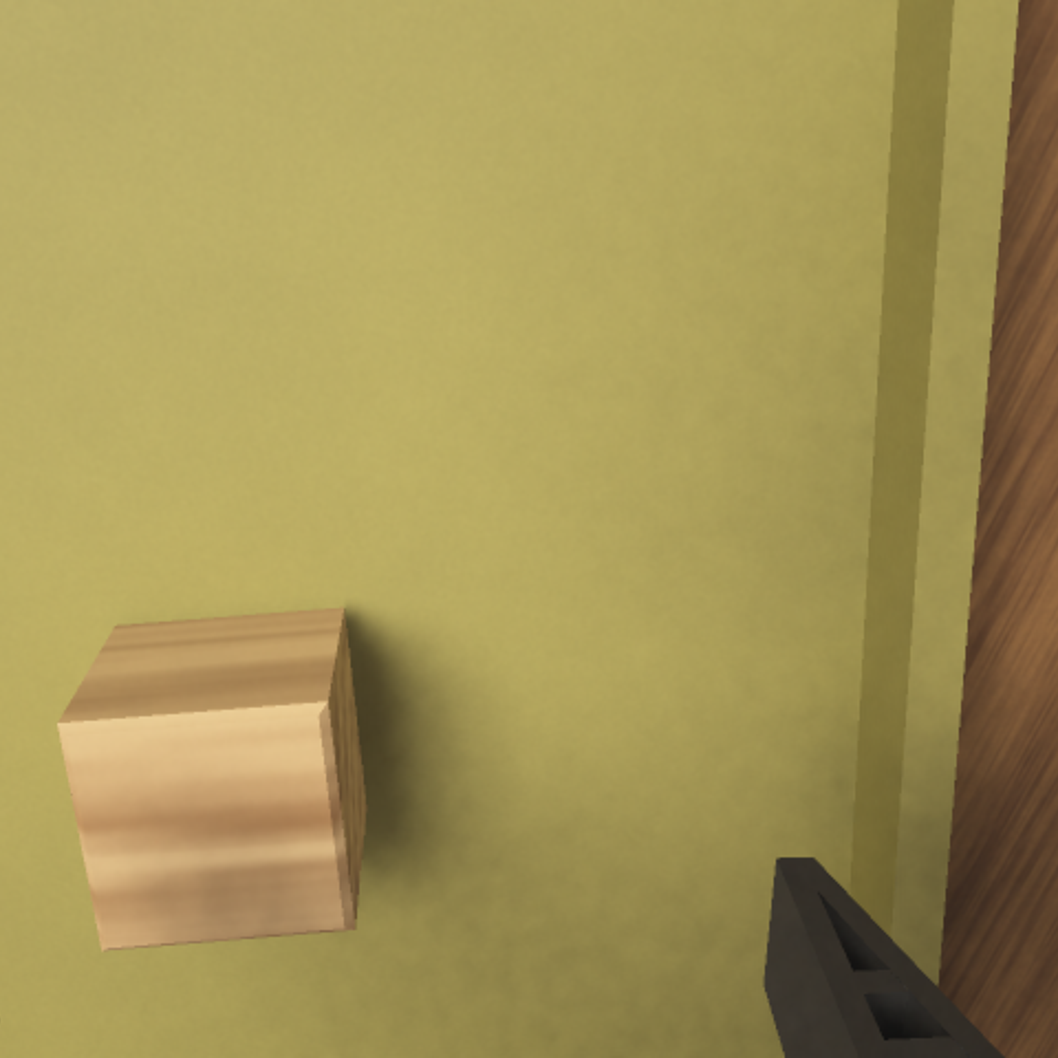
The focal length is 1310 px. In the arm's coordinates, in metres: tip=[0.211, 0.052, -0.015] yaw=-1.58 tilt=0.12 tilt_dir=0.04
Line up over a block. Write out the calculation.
Block: at (219, 779)
Going straight down, the gripper lands at: (398, 664)
Offset right in the picture ≈ -0.018 m
Offset up in the picture ≈ 0.001 m
Picture right, in the arm's axes = (cos(yaw), sin(yaw)) = (cos(-1.58), sin(-1.58)) = (-0.009, -1.000)
Picture up, in the arm's axes = (-sin(yaw), cos(yaw)) = (1.000, -0.009)
Move = offset right × picture right + offset up × picture up = -0.018 × (-0.009, -1.000) + 0.001 × (1.000, -0.009) = (0.001, 0.018) m
New position = tip + move = (0.211, 0.052) + (0.001, 0.018) = (0.212, 0.070) m
Distance to move = √(0.001² + 0.018²) = 0.018 m
Lined up to begin with (within 0.02 m)? 0.018 < 0.02, so yes
